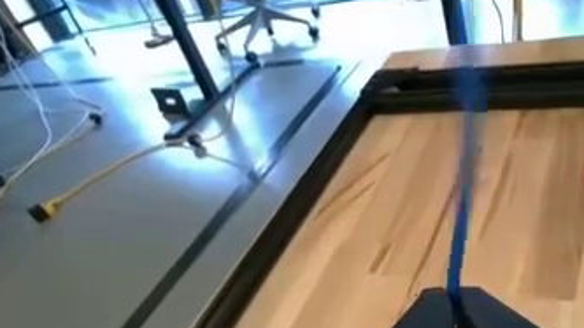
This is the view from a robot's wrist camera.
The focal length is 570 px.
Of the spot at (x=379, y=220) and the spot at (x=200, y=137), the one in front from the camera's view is the spot at (x=379, y=220).
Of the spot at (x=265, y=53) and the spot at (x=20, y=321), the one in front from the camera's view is the spot at (x=20, y=321).
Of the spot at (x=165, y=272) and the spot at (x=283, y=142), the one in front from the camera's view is the spot at (x=165, y=272).
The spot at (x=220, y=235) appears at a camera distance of 2.15 meters.
